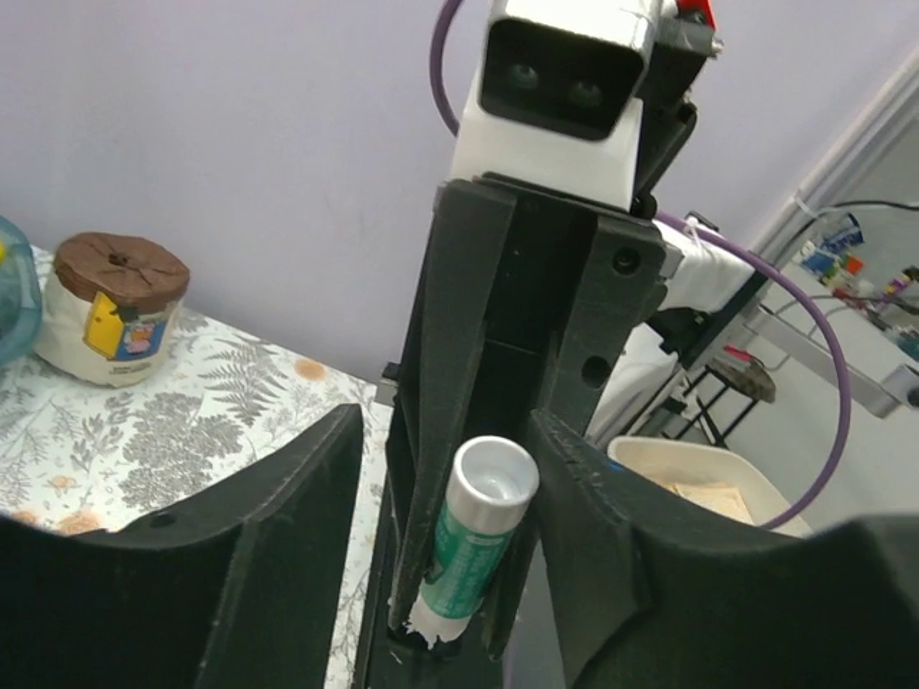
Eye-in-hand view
A gripper closing on the glue stick @ (493, 484) needs an opening of about 17 millimeters.
From the look of it, the glue stick @ (493, 484) is 127 millimeters from the camera.
